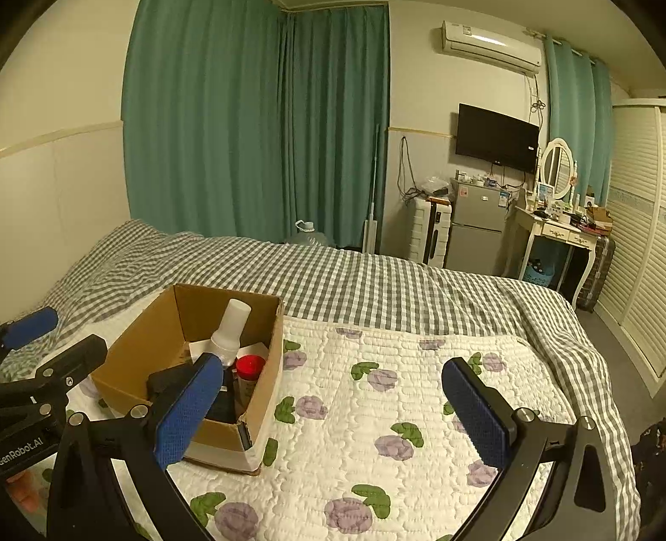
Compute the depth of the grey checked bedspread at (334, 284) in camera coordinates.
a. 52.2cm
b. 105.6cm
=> a. 52.2cm
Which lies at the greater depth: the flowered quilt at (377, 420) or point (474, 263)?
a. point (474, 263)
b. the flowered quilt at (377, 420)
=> a. point (474, 263)
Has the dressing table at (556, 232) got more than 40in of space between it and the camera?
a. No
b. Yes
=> b. Yes
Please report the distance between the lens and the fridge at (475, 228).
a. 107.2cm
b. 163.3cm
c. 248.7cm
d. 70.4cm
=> b. 163.3cm
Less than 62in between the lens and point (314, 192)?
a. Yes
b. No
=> b. No
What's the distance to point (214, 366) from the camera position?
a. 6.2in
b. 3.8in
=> b. 3.8in
